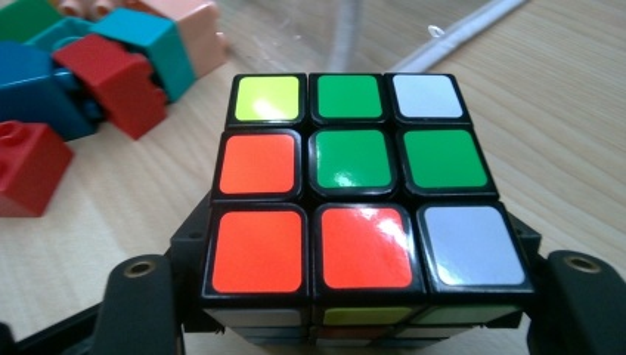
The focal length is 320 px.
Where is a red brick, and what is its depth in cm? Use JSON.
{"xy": [25, 167], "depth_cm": 11.7}
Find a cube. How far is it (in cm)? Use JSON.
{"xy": [352, 178], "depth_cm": 6.6}
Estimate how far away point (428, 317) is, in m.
0.06
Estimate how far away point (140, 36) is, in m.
0.14
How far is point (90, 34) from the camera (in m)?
0.14
